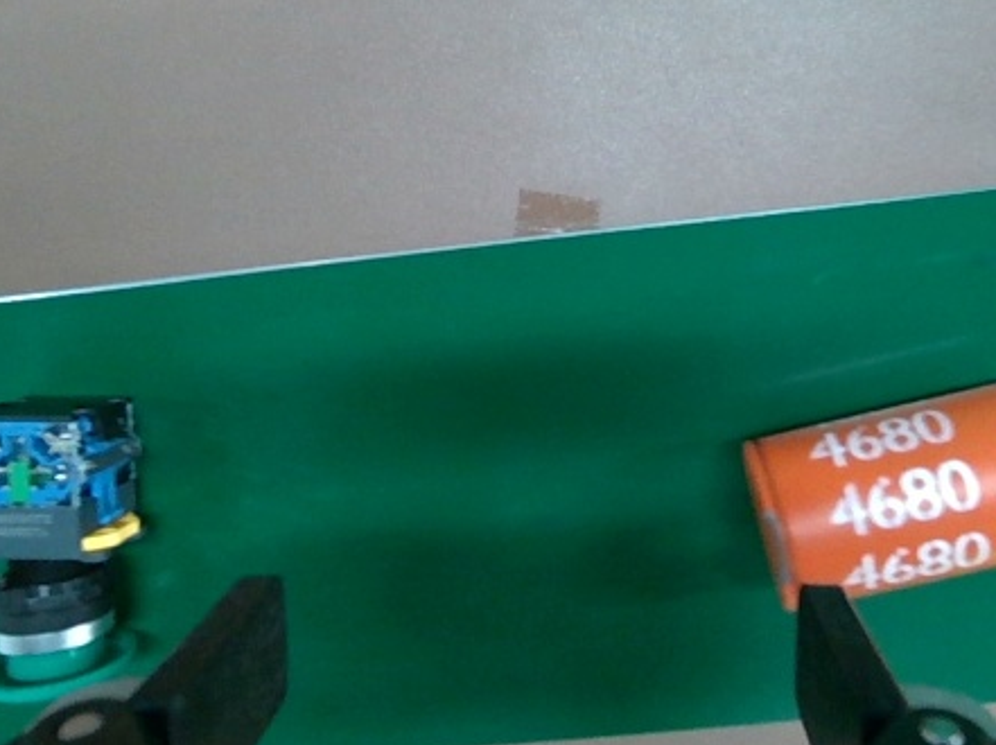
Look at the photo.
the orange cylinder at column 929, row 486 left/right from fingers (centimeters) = right by 9.3
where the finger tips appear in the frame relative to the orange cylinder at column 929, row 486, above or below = below
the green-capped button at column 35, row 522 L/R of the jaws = left
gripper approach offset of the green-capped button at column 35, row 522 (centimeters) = 7.1
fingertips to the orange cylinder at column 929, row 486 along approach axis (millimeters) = 56
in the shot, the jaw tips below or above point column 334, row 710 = above
